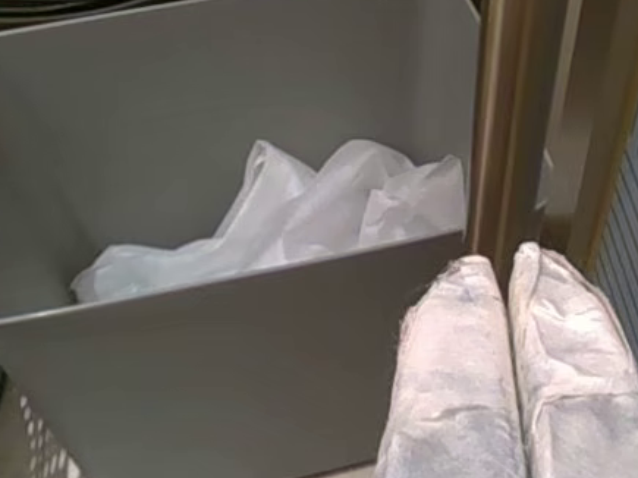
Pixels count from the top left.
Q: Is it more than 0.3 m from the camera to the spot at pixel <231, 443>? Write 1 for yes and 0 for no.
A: 1
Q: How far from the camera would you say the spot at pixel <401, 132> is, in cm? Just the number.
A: 82.4
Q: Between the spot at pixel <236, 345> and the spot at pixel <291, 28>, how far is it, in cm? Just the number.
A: 26.8
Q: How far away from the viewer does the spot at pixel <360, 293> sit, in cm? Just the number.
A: 57.9
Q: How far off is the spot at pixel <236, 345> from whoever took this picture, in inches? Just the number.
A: 23.5
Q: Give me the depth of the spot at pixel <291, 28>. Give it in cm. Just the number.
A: 74.0
